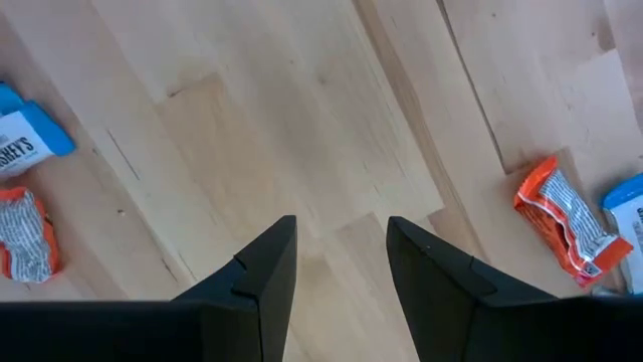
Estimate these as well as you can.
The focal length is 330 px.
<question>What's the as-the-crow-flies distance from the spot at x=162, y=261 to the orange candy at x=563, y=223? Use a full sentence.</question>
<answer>The orange candy at x=563, y=223 lies at a distance from the spot at x=162, y=261 of about 25.9 cm.</answer>
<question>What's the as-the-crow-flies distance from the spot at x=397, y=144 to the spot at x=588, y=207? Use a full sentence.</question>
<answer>The spot at x=588, y=207 lies at a distance from the spot at x=397, y=144 of about 13.7 cm.</answer>
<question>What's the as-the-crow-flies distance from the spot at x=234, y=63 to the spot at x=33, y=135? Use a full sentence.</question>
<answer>The spot at x=33, y=135 lies at a distance from the spot at x=234, y=63 of about 12.4 cm.</answer>
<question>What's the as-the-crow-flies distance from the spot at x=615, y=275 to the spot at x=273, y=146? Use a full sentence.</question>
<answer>The spot at x=273, y=146 lies at a distance from the spot at x=615, y=275 of about 25.3 cm.</answer>
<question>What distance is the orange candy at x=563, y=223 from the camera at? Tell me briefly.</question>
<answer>The depth of the orange candy at x=563, y=223 is 20.1 cm.</answer>
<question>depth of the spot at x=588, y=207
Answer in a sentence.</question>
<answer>The camera's distance to the spot at x=588, y=207 comes out to 21.6 cm.</answer>
